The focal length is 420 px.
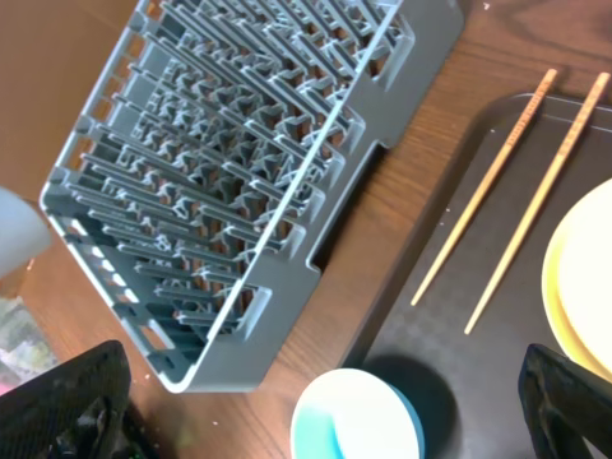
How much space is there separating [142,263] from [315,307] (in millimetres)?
215

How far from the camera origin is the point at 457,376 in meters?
0.35

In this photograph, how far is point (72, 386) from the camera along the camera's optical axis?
0.08m

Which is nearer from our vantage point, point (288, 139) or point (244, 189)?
point (288, 139)

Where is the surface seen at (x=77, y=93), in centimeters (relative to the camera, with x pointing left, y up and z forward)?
(44.8, 26.6, 81.7)

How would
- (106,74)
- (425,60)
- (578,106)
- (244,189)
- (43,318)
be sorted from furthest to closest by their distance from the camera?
(43,318), (106,74), (244,189), (425,60), (578,106)

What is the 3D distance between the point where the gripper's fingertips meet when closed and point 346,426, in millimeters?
333

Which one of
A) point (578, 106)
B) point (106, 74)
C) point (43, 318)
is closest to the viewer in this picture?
point (578, 106)

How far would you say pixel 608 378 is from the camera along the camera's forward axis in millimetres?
287

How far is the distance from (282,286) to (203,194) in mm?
191

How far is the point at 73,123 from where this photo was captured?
2.731 feet

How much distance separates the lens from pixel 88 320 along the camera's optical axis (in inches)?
27.45

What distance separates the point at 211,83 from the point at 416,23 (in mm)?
360

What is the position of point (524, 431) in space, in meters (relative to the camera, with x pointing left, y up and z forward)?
(-0.167, -0.155, 0.309)

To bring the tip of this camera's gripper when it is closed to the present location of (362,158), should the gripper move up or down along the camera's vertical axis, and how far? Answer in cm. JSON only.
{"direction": "up", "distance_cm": 10.6}

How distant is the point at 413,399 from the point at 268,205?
0.872ft

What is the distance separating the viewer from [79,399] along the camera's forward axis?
78 mm

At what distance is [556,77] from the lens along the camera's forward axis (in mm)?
362

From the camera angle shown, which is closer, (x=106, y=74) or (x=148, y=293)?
(x=148, y=293)

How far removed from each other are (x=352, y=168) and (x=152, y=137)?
42.1cm

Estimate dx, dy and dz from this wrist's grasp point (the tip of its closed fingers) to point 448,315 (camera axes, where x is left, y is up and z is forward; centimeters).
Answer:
(-12.4, -4.2, 26.9)

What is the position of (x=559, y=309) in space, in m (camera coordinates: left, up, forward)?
(-0.194, -0.061, 0.309)

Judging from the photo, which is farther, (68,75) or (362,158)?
(68,75)

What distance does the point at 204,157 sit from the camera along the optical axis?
0.60 m

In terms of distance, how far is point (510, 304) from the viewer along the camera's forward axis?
0.34 meters

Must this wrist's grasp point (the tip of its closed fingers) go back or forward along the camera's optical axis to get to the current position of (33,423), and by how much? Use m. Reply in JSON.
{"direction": "back", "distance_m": 0.027}

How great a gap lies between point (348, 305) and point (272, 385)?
0.419 ft
